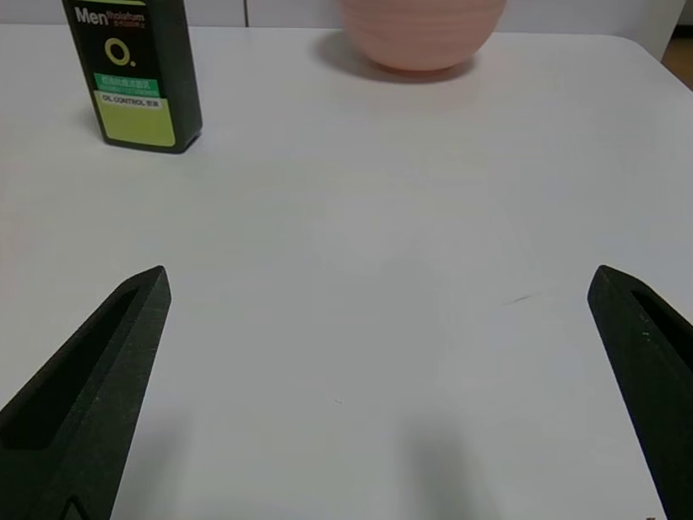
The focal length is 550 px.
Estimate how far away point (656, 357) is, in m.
0.090
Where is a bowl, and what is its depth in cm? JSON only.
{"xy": [421, 32], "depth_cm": 41.9}
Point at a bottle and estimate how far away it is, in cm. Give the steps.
Pixel: (132, 74)
Opposite edges: (86, 82), (193, 64)
Size in the image = √((193 - 86)² + (82 - 64)²) = 109 px
Actual size ≈ 6.9 cm
Distance = focal length × actual size / size in the image = 550 × 6.9 / 109 = 34.8 cm
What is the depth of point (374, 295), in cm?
26.6
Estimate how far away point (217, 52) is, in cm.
50.1
